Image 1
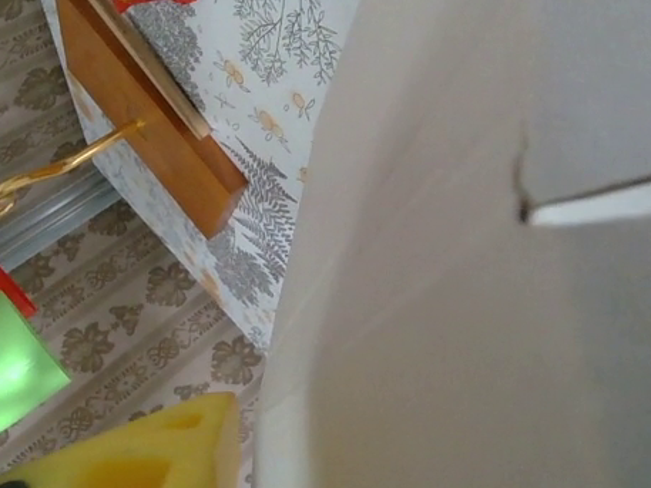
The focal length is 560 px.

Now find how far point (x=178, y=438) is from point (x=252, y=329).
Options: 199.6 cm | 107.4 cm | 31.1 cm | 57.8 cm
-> 57.8 cm
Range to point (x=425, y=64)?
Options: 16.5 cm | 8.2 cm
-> 16.5 cm
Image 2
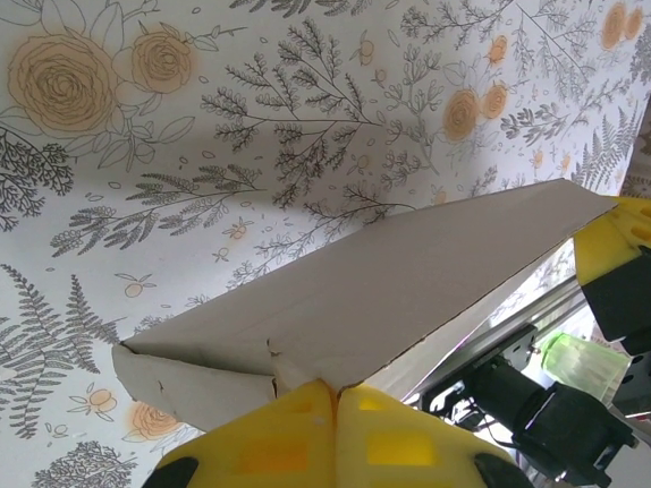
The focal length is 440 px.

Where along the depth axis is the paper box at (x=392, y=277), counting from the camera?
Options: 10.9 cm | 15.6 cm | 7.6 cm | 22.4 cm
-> 15.6 cm
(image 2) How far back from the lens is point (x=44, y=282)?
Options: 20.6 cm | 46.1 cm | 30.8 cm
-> 20.6 cm
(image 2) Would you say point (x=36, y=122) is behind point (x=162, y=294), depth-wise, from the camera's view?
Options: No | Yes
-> No
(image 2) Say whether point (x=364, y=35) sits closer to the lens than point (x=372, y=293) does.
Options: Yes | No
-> No
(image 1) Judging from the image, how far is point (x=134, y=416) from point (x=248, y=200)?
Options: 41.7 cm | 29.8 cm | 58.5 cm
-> 41.7 cm
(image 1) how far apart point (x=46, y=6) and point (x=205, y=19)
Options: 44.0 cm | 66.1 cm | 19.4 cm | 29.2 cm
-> 29.2 cm
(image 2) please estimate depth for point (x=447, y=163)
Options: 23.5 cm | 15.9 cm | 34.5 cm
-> 34.5 cm
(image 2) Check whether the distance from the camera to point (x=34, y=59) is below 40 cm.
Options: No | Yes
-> Yes
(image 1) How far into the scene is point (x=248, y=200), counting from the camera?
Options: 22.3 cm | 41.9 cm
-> 41.9 cm
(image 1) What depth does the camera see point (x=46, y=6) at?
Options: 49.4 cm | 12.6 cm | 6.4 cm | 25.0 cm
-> 49.4 cm
